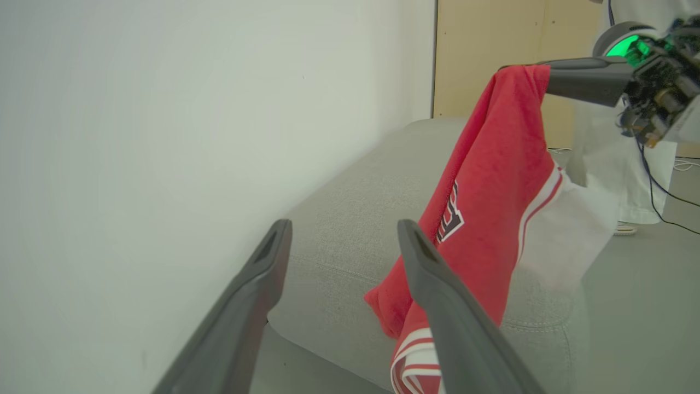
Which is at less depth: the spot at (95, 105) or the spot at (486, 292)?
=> The spot at (486, 292)
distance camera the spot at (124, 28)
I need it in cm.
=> 34.3 centimeters
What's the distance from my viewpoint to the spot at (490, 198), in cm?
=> 19.7 centimeters
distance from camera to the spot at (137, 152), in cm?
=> 39.0 centimeters
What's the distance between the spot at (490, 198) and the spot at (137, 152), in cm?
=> 46.6 centimeters
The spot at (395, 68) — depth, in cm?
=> 110.6 centimeters
